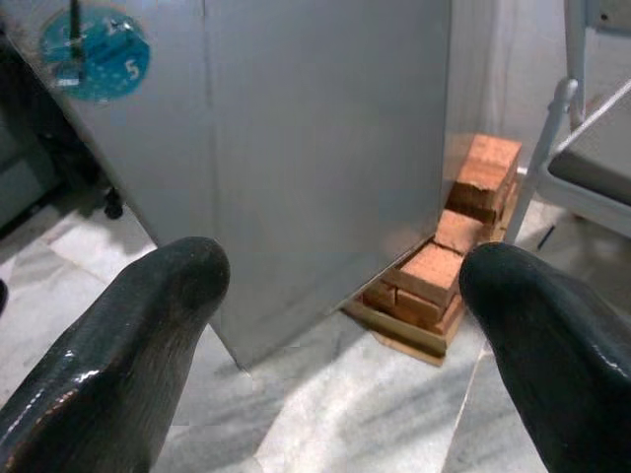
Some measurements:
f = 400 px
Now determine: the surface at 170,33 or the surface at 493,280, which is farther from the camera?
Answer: surface at 170,33
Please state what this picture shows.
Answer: The picture shows two dark gripper fingers in front of a grey panel with a round blue label, with reddish-orange bricks and part of a chair beside it on a marble-patterned floor.
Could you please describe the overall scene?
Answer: A large, smooth grey panel bearing a round blue label stands tilted in the view above a pale floor with grey marbling. Reddish-orange bricks are piled beside the panel, and part of a grey chair is visible on the right. Two glossy black gripper fingers extend into the view from the lower left and lower right.
